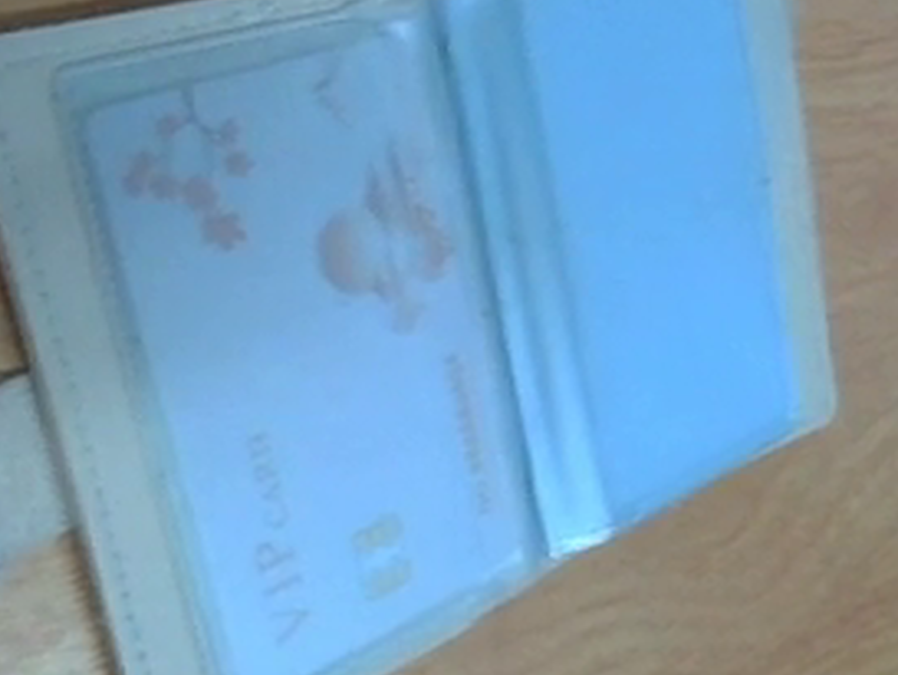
- Estimate how far from the lens the pale card holder located at column 416, row 268 is.
(A) 4.3 centimeters
(B) 2.0 centimeters
(C) 19.5 centimeters
(D) 9.1 centimeters
- (C)
- The pale VIP card located at column 277, row 202, length end to end?
(A) 3.3 centimeters
(B) 5.3 centimeters
(C) 2.0 centimeters
(D) 8.5 centimeters
- (D)
- What's the depth of the pale VIP card located at column 277, row 202 in this frame?
(A) 30.1 centimeters
(B) 18.0 centimeters
- (B)
